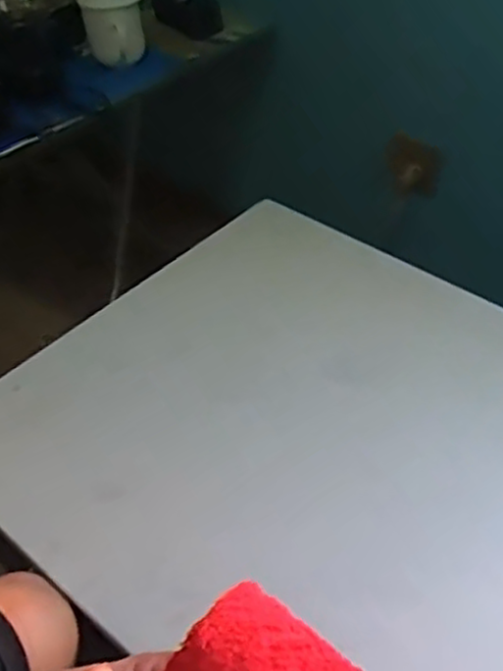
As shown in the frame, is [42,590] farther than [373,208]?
No

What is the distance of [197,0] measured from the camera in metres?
1.18

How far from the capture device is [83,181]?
1497mm

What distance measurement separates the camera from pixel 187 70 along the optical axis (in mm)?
1147

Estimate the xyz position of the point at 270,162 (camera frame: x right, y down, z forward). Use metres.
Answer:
(0.035, -0.301, 1.236)

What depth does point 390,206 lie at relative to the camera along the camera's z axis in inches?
48.09

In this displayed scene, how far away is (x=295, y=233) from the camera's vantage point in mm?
852

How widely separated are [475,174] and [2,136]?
727 mm

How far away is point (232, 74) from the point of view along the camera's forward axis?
119.4cm

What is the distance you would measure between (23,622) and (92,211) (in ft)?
3.70

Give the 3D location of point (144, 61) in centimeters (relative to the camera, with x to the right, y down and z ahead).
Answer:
(-15.5, -40.6, 107.5)

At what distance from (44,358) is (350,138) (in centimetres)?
61.3

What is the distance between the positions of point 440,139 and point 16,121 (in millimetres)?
630

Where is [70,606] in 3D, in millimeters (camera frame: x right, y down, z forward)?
(-137, 207, 565)

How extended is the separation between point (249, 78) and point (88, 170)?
1.425 feet

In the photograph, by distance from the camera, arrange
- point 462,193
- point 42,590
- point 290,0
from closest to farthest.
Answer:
point 42,590
point 290,0
point 462,193

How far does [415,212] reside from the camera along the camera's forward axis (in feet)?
4.01

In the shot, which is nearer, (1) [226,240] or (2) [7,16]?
(1) [226,240]

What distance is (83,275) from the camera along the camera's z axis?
5.321 ft

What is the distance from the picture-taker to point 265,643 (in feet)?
1.15

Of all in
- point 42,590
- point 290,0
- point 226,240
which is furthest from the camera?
point 290,0

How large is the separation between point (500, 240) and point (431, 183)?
17.5 centimetres

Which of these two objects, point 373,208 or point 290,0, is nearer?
point 290,0
